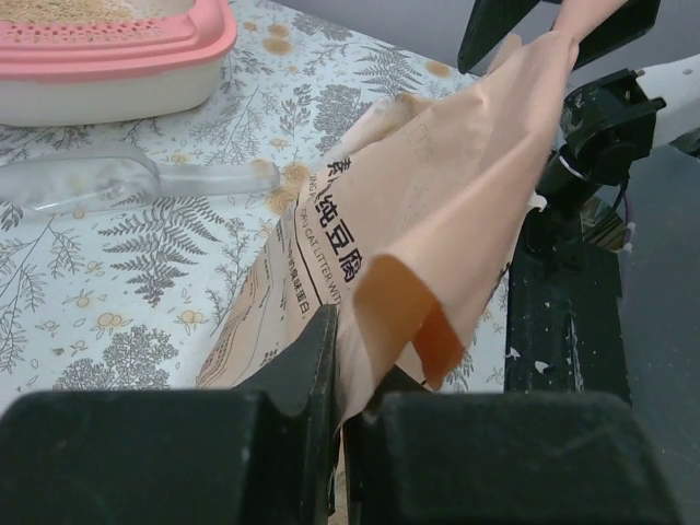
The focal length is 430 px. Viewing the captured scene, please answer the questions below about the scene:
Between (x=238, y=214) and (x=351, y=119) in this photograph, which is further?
(x=351, y=119)

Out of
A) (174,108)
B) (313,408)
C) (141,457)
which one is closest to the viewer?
(141,457)

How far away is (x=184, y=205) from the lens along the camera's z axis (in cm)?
40.0

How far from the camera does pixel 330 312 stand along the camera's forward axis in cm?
13.3

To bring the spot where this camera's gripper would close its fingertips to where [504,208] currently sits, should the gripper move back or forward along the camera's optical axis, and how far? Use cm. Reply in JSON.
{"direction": "back", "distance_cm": 7.7}

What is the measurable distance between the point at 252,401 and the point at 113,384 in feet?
1.042

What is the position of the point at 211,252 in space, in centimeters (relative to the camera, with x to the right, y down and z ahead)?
(-11.5, -1.3, 37.9)

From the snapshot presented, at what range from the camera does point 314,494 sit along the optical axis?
6.5cm

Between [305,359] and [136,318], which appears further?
[136,318]

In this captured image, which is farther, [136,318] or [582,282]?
[582,282]

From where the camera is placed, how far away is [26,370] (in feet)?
0.965

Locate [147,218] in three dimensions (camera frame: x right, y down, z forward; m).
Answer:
(-0.175, -0.043, 0.383)

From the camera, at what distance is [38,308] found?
319 millimetres

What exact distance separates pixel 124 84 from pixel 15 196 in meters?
0.135

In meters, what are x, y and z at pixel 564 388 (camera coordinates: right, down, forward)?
(0.201, 0.110, 0.381)

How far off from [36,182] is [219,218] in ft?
0.527

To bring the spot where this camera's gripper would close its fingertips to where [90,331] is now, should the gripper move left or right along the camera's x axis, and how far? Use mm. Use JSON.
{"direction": "left", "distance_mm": 187}

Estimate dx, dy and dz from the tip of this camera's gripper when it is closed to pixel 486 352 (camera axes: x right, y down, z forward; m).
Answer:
(0.131, 0.059, 0.233)

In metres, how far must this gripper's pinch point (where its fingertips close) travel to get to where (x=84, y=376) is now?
0.242

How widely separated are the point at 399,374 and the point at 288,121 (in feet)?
1.502

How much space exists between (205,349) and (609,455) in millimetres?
328

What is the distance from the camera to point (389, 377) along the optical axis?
0.085 m

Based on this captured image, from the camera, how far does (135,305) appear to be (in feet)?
1.104

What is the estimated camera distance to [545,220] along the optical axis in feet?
1.604

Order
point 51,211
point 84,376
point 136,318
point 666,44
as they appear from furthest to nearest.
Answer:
point 666,44 > point 51,211 > point 136,318 > point 84,376

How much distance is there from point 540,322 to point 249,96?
0.407 m

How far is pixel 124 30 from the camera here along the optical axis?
382 mm
